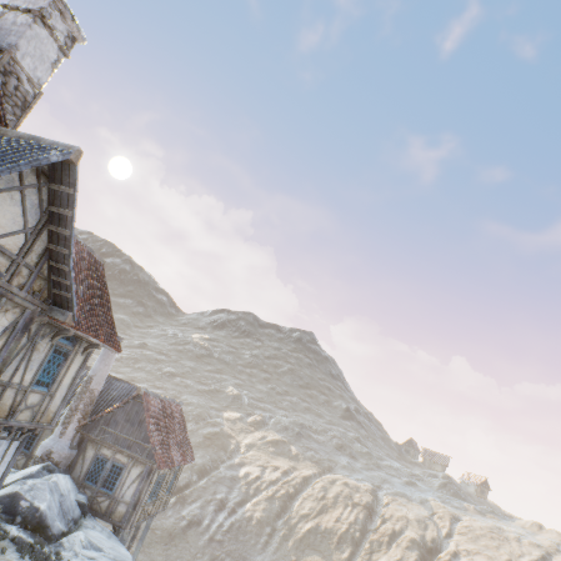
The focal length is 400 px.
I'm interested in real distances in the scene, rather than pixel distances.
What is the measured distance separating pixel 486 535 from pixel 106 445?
53.7 m

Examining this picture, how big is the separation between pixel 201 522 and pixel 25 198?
139ft

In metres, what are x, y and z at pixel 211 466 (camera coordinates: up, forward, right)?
(-24.79, 51.37, -9.10)

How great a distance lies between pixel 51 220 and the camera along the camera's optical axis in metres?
8.75

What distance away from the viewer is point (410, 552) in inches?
1670

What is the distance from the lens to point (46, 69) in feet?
37.2

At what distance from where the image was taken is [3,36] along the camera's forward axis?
34.4ft

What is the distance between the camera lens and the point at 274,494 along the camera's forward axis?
48592 millimetres

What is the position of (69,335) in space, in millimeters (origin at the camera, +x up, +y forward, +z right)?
(-1645, 11446, -6138)

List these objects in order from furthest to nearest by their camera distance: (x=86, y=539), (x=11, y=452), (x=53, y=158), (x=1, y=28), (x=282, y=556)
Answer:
1. (x=282, y=556)
2. (x=86, y=539)
3. (x=11, y=452)
4. (x=1, y=28)
5. (x=53, y=158)

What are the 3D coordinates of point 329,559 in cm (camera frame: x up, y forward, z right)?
(-2929, 4031, 508)

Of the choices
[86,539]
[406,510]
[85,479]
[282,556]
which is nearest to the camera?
[86,539]

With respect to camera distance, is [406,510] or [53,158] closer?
[53,158]

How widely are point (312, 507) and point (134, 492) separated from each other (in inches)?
1434

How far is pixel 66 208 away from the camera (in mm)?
8563

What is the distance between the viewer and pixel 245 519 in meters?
42.5

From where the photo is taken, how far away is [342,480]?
185 ft

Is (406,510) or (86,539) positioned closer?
(86,539)

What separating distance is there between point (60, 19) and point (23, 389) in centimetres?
1025

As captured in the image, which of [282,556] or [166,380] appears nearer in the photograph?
[282,556]

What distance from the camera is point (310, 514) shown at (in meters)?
46.7

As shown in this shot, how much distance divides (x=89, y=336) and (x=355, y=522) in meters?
46.2

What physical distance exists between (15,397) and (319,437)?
73.5 m
